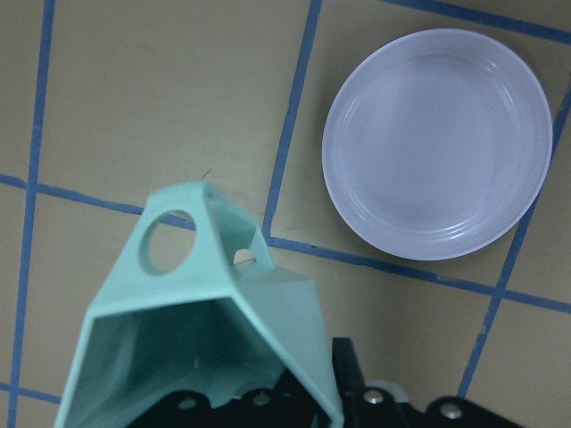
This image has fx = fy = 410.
pixel 279,43 camera depth ... 0.37 metres.
depth reading for pixel 167,120 ... 0.40 metres.
measured distance pixel 395,221 to pixel 380,316 ... 0.10 metres.
